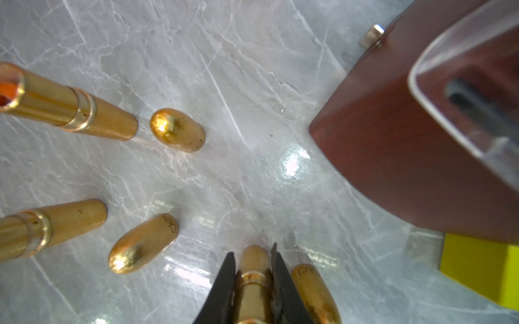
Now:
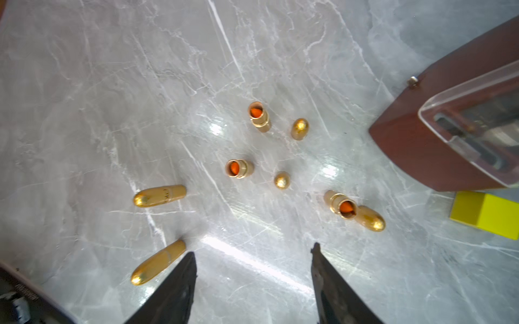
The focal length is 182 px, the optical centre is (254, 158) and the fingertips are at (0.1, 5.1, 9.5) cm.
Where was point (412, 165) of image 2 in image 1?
[381, 188]
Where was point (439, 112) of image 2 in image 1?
[454, 78]
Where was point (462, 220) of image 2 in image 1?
[462, 283]
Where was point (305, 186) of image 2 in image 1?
[205, 238]
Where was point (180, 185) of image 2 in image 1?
out of view
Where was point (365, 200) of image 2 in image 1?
[310, 253]
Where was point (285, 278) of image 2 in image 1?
out of view
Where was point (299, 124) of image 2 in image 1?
[157, 120]
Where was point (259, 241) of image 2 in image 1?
out of view
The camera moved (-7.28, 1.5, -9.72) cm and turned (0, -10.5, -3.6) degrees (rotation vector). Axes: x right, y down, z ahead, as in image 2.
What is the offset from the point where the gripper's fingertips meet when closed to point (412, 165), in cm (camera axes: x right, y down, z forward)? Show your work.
Match in image 1: (381, 188)
Lens distortion: small
Corrected for the turn = (381, 188) rotated by (0, 10.5, 3.6) degrees = (436, 203)
Disparity in y = 203 − 165 = 38 px
Pixels from centre = 203 − 158 = 45 px
Depth = (focal length × move down − pixels from centre × move ahead) ÷ disparity = (182 × 1.5 − 45 × (-9.72)) ÷ 38 = (273 − (-437.4)) ÷ 38 = 710.4 ÷ 38 = 18.7 cm
Right of the camera = (x − centre x) × depth ÷ focal length = (412 − 254) × 18.7 ÷ 182 = 16.2 cm
Down from the camera = (y − centre y) × depth ÷ focal length = (165 − 158) × 18.7 ÷ 182 = 0.7 cm
Offset = (right, down, depth) − fingertips = (16.2, 0.7, 18.7) − (0.1, 5.1, 9.5) = (16.1, -4.4, 9.2) cm
Would the fingertips close on that exact spot? no
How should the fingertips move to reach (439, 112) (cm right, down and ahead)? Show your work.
Match in image 1: (454, 78)
Lens distortion: small
Corrected for the turn = (454, 78) rotated by (0, 10.5, 3.6) degrees = (554, 73)
Disparity in x = 554 − 439 = 115 px
Pixels from centre = 554 − 254 = 300 px
Depth = (focal length × move right − pixels from centre × move ahead) ÷ disparity = (182 × (-7.28) − 300 × (-9.72)) ÷ 115 = (-1324.96 − (-2916)) ÷ 115 = 1591.04 ÷ 115 = 13.8 cm
Right of the camera ≈ 14.1 cm
Down from the camera ≈ -3.3 cm
Offset = (right, down, depth) − fingertips = (14.1, -3.3, 13.8) − (0.1, 5.1, 9.5) = (14.0, -8.4, 4.3) cm
Would the fingertips close on that exact spot? no
